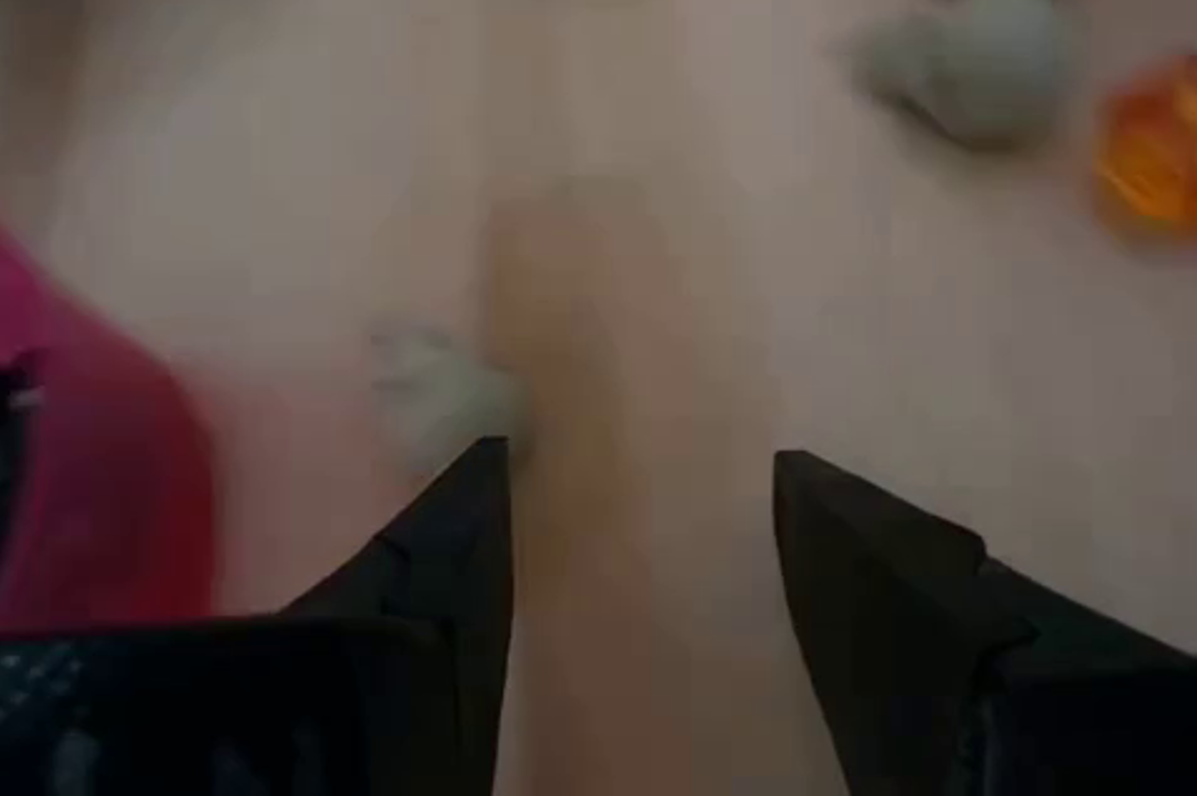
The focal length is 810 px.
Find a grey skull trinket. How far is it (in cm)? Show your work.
Pixel: (436, 384)
Edges: (380, 411), (490, 361)
Span in the image = √((490 − 380)² + (411 − 361)²) = 121 px
Real span ≈ 1.8 cm
Distance = focal length × real span ÷ span in the image = 810 × 1.8 ÷ 121 = 12.0 cm
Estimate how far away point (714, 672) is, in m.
0.112
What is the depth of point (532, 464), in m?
0.132
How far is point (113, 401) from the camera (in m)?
0.123
